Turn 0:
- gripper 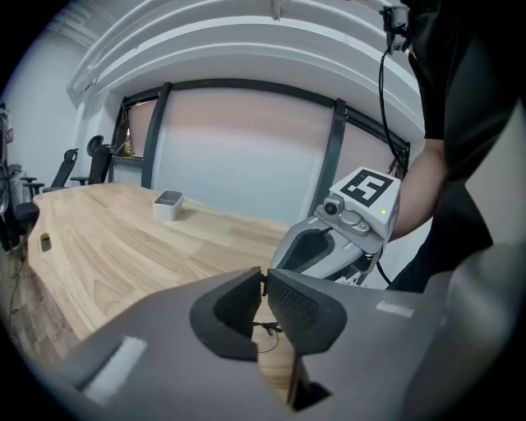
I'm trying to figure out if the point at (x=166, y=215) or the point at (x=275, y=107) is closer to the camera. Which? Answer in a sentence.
Between the point at (x=166, y=215) and the point at (x=275, y=107), the one that comes first in depth is the point at (x=166, y=215).

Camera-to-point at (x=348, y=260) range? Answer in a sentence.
The z-distance from the camera to the point at (x=348, y=260) is 11.1 cm.

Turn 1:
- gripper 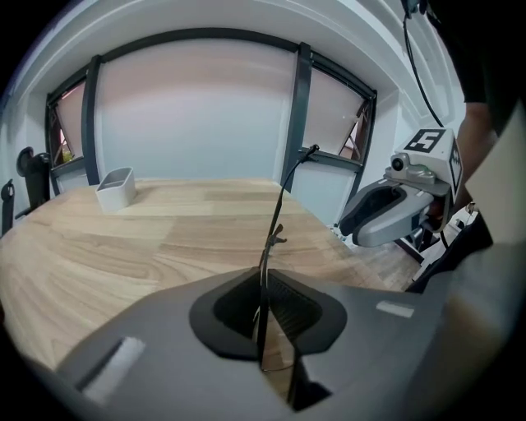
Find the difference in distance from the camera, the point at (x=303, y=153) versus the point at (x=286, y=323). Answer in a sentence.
The camera's distance to the point at (x=303, y=153) is greater than its distance to the point at (x=286, y=323) by 81.7 cm.

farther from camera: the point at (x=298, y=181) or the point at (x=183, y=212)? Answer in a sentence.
Of the point at (x=298, y=181) and the point at (x=183, y=212), the more distant from the viewpoint is the point at (x=298, y=181).

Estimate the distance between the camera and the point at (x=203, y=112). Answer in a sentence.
In this image, the depth of the point at (x=203, y=112) is roughly 68.1 cm.

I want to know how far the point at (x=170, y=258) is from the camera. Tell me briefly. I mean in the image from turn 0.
The point at (x=170, y=258) sits 24.6 cm from the camera.

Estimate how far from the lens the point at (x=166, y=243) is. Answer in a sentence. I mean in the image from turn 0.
From the lens, the point at (x=166, y=243) is about 28.8 cm away.

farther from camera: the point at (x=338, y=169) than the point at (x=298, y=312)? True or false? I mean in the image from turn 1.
true

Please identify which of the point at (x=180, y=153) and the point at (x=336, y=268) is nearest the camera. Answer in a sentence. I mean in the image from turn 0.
Of the point at (x=180, y=153) and the point at (x=336, y=268), the camera is closer to the point at (x=336, y=268).

